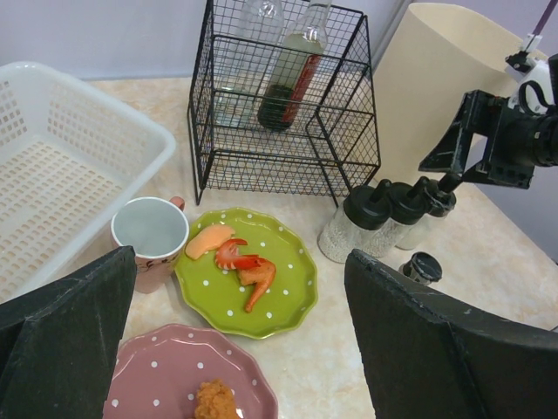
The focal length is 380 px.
**In a copy of this image mirrored top-to-bottom, is the black cap at (367, 209) to the left or right of the mug?
(1) right
(2) left**
1

**Mirror this picture across its horizontal midline: is the mug now right or left of centre?
(1) left
(2) right**
1

**Which direction in the camera image, left or right, would you advise sending the gripper so it ends up nearer the black cap at (367, 209)?
(1) left
(2) right**
2

